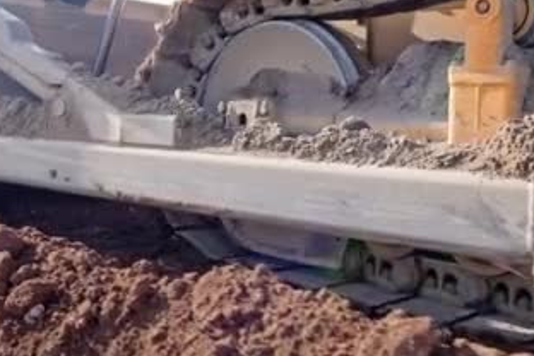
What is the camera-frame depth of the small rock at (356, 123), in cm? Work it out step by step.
Edge pixels: (339, 125), (369, 124)
Actual size parallel to the image plane ≈ 8.0 cm
Size in the image = √((369 - 339)² + (125 - 124)²) = 30 px
Focal length ≈ 940 px
Depth = focal length × actual size / size in the image = 940 × 8.0 / 30 = 250.7 cm
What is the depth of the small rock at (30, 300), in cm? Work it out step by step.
Edge pixels: (4, 309), (55, 283)
Actual size parallel to the image plane ≈ 15.0 cm
Size in the image = √((55 - 4)² + (309 - 283)²) = 57 px
Depth = focal length × actual size / size in the image = 940 × 15.0 / 57 = 247.4 cm
